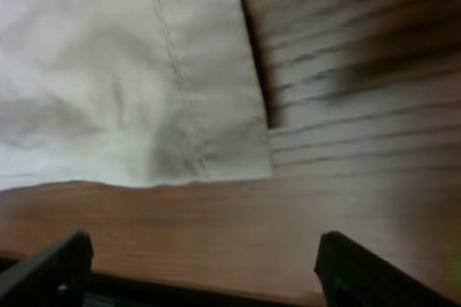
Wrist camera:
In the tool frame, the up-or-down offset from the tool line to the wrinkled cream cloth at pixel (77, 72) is 4 cm up.
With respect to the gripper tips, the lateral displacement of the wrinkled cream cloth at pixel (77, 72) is 6 cm to the left.
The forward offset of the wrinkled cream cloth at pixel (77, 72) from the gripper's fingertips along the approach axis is 7 cm.
